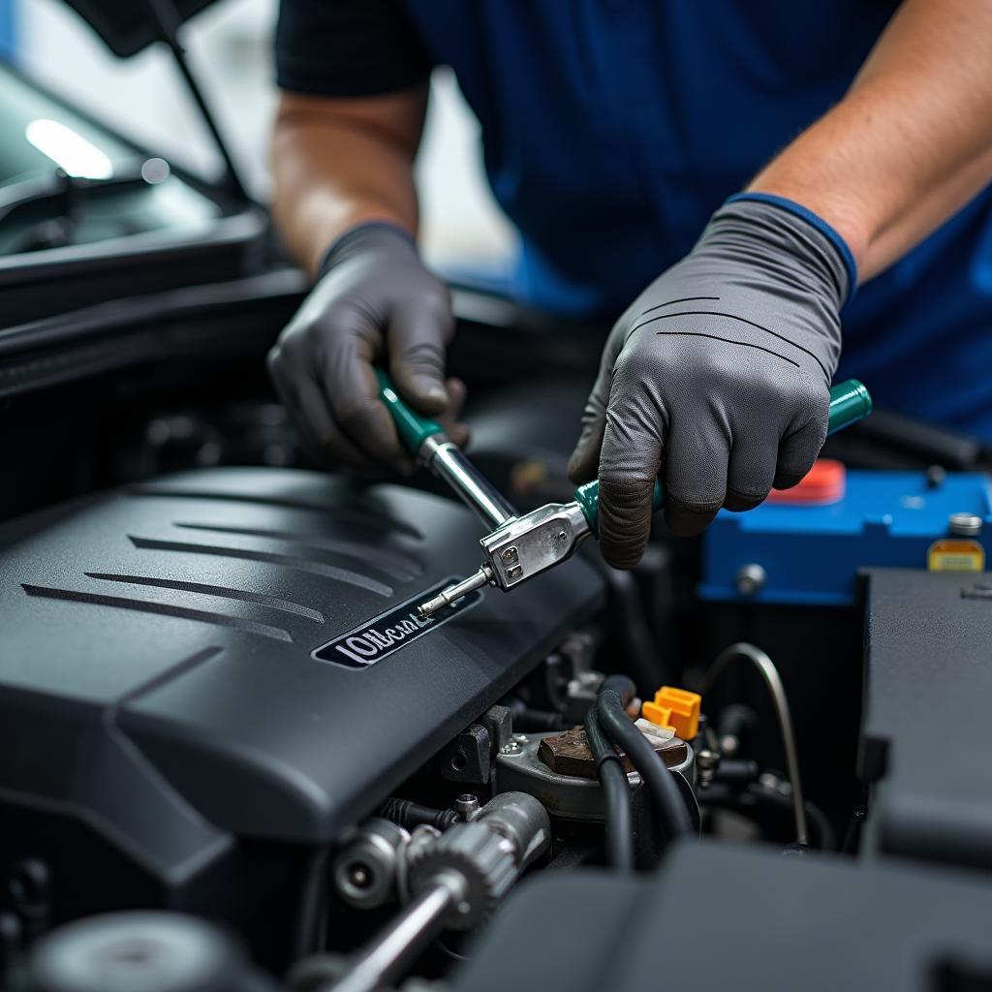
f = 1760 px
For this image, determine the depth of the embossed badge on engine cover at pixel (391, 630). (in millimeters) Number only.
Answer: 765
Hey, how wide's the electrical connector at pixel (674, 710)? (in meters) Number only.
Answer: 0.025
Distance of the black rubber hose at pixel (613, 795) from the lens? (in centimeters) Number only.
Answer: 69.6
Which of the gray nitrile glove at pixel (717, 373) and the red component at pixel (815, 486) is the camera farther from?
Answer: red component
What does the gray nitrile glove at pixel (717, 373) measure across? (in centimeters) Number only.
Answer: 10.8
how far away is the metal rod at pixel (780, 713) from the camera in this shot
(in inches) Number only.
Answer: 33.3
